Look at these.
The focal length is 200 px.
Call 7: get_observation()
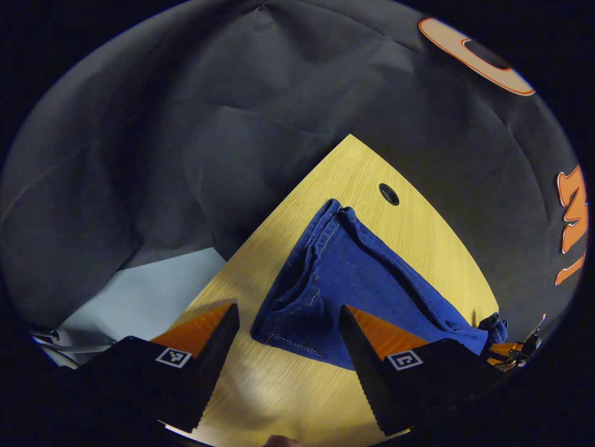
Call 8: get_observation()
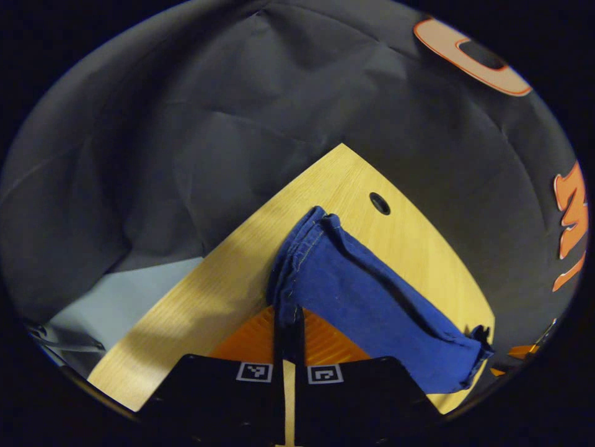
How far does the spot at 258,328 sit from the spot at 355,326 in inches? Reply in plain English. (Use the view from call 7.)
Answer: Estimated: 3.1 inches.
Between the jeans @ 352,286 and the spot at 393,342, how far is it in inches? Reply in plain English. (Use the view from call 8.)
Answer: Around 3.9 inches.
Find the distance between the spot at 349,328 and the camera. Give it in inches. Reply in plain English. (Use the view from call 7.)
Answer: Roughly 4.4 inches.
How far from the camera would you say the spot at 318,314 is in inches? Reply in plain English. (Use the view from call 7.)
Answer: 6.2 inches, roughly.
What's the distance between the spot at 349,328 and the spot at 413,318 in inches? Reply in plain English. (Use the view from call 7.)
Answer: Roughly 6.1 inches in a straight line.
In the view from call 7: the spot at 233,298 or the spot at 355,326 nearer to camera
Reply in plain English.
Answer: I'd say the spot at 355,326.
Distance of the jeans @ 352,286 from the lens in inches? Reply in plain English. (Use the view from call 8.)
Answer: I'd estimate 8.1 inches.
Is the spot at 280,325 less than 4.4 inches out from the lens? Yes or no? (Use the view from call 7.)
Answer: no
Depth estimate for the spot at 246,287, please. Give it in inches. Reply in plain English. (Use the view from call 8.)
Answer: Roughly 6.3 inches from the viewpoint.
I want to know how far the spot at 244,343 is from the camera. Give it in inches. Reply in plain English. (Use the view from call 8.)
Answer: It's about 3.3 inches away.
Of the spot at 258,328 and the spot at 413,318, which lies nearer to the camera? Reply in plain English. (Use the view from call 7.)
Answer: The closer one is the spot at 258,328.
